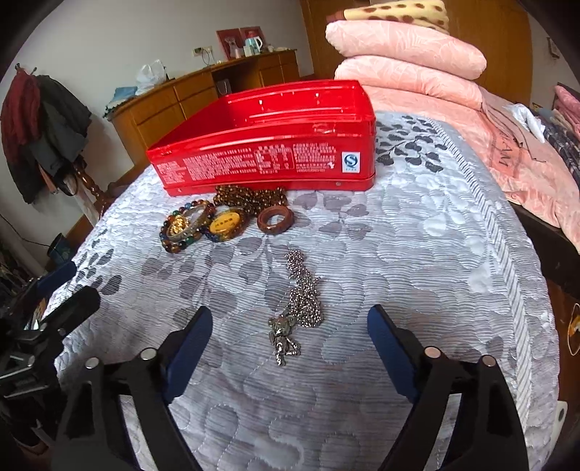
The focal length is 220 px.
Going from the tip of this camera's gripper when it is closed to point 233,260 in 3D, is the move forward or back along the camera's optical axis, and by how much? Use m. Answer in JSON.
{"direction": "forward", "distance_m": 0.037}

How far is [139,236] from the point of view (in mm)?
210

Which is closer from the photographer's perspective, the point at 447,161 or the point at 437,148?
the point at 447,161

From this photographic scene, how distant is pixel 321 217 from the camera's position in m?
0.18

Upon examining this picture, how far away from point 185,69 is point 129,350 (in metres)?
2.39

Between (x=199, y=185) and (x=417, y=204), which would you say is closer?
(x=417, y=204)

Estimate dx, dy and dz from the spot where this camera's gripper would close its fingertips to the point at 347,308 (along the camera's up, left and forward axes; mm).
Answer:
(0, -33, -3)

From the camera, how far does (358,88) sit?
26.6cm

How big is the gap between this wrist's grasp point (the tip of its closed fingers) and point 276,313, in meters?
0.01

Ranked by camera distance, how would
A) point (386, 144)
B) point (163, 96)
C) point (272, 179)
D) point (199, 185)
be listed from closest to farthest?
point (272, 179) < point (199, 185) < point (386, 144) < point (163, 96)

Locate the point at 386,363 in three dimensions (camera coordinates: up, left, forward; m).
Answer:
(-0.049, -0.041, 0.079)

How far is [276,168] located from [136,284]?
6.60 inches

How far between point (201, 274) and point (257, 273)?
4.6 centimetres

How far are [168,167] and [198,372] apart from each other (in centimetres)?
20.9

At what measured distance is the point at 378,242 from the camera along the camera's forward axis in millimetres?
154

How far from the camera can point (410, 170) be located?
0.667 ft

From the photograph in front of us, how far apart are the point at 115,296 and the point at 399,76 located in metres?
1.00

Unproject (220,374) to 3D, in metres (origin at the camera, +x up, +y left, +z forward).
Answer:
(-0.075, 0.041, 0.111)

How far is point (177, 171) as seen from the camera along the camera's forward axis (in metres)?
0.21

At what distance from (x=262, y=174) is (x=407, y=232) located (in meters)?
0.14

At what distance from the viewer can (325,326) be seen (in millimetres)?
122

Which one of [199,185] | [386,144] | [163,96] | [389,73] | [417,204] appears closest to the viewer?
[417,204]

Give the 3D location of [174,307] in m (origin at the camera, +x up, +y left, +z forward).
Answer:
(-0.045, 0.086, 0.146)

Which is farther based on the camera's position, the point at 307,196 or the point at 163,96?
the point at 163,96

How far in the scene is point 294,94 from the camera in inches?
12.51

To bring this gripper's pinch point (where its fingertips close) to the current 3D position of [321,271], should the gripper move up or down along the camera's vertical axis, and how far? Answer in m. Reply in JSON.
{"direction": "up", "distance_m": 0.020}

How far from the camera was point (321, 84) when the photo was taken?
294mm
